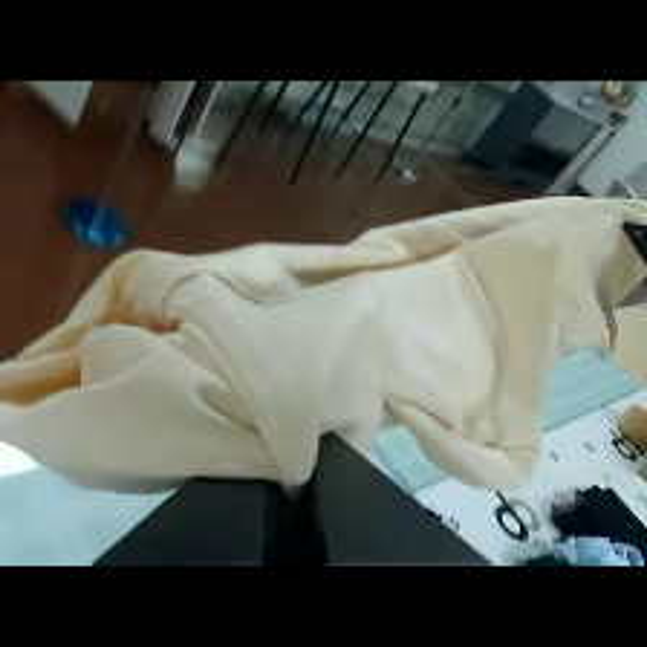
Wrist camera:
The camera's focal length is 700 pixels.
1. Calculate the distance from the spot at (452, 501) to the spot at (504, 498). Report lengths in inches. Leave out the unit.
4.5
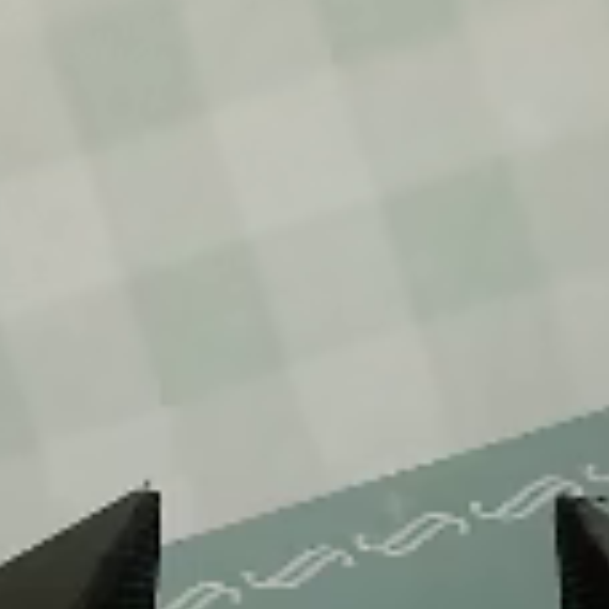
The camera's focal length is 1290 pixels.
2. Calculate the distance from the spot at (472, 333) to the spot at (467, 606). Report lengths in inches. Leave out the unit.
3.1
